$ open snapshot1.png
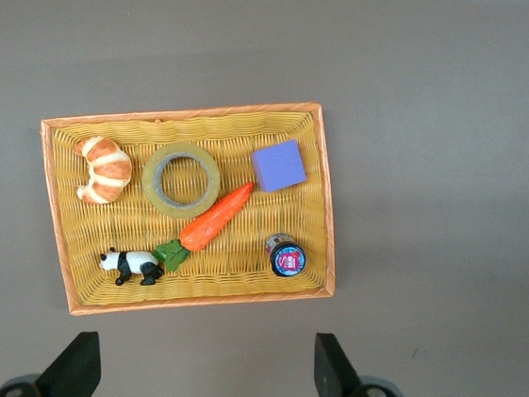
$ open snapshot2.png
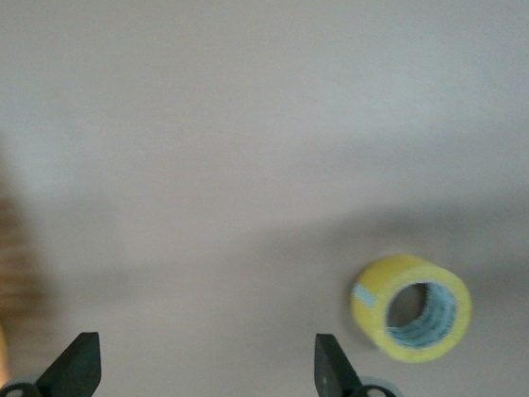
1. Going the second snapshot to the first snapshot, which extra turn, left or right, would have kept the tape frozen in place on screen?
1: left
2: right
1
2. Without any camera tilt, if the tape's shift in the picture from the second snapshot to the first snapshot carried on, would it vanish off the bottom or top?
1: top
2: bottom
1
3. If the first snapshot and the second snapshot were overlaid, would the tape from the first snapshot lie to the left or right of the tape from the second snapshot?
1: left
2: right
1
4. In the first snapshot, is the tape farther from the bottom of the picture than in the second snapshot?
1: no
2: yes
2
